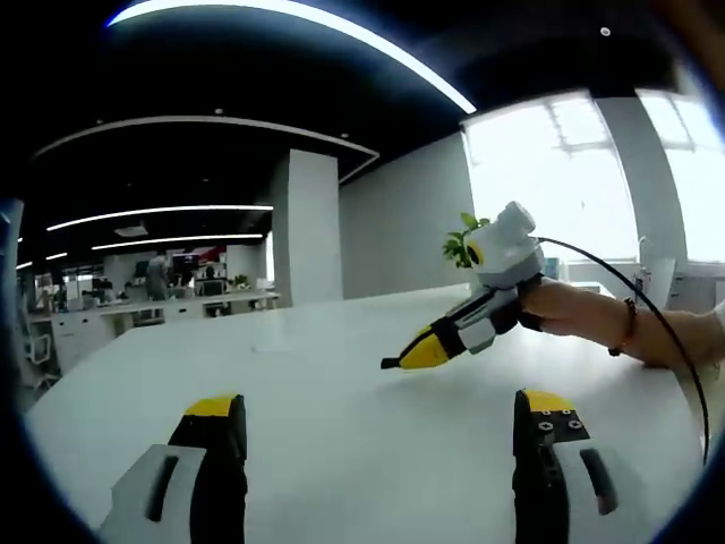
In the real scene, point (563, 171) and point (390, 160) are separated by 207 cm, point to point.
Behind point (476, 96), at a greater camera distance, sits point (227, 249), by 251 cm.
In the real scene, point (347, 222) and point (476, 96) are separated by 244 cm, point to point.
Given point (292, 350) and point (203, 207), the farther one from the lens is point (203, 207).
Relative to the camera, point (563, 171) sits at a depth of 148 cm.
